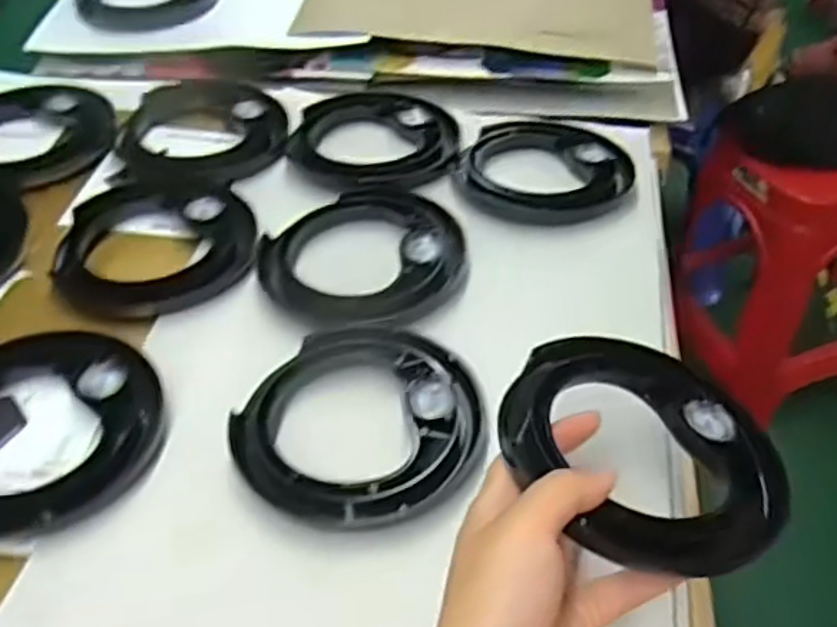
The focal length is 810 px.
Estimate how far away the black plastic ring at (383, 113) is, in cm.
61.1
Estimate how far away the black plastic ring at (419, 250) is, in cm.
51.9
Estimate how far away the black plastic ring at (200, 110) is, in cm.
62.4
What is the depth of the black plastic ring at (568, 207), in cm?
58.9
